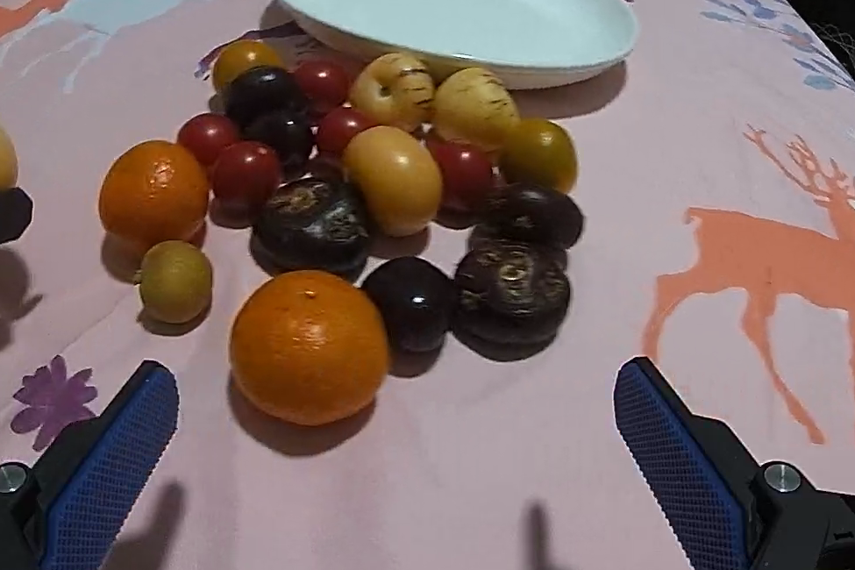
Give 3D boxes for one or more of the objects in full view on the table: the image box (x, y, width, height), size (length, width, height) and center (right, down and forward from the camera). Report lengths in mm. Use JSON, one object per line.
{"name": "orange fruit", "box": [230, 270, 159, 156], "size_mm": [43, 36, 37], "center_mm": [-34, 24, 154]}
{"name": "dark wrinkled mangosteen", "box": [453, 240, 118, 107], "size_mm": [38, 32, 20], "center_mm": [28, 6, 187]}
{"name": "orange fruit", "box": [98, 140, 111, 110], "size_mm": [38, 35, 34], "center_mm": [-101, -25, 184]}
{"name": "dark wrinkled mangosteen", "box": [481, 183, 103, 67], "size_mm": [37, 15, 30], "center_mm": [39, -19, 202]}

